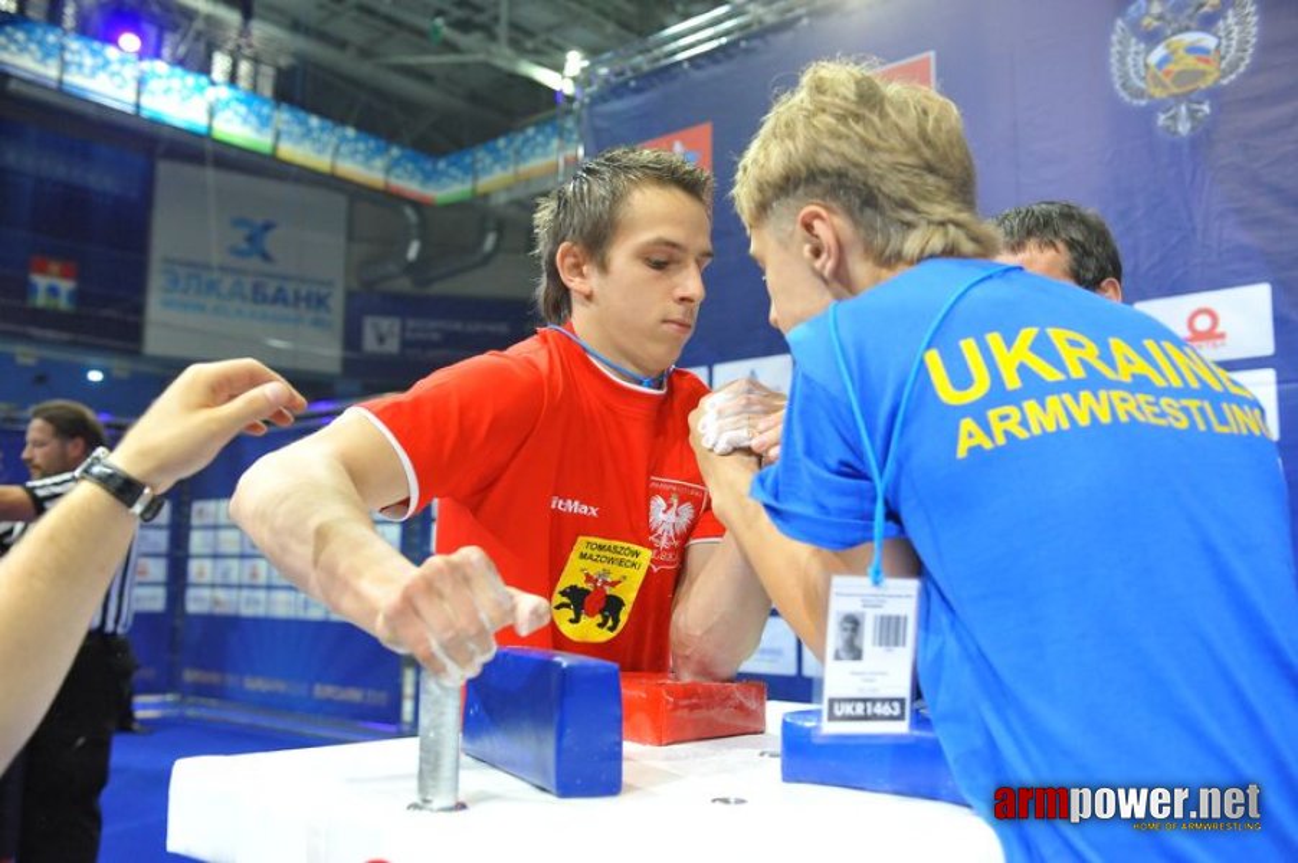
Input: Does the young man in red shirt have a width larger than 1 m? Write 1 for yes and 0 for no.
Output: 0
